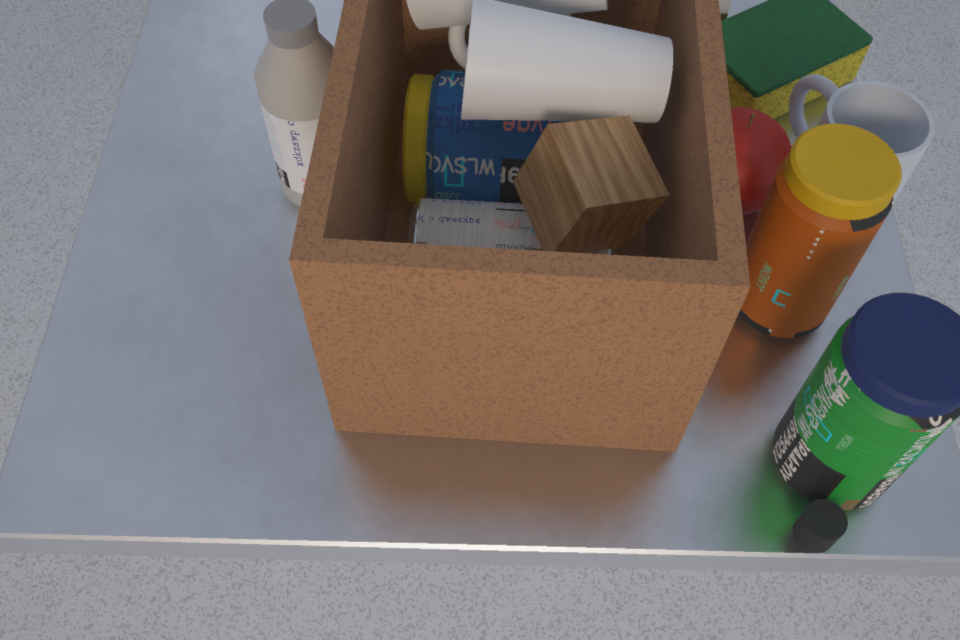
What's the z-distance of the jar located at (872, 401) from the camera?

43.9 centimeters or so.

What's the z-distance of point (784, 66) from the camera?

66.2 centimeters or so.

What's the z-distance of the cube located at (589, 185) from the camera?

48.5 centimeters or so.

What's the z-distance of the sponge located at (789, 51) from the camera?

67.1 centimeters or so.

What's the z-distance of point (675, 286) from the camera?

40.7 centimeters or so.

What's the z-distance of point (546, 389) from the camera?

49.3 centimeters or so.

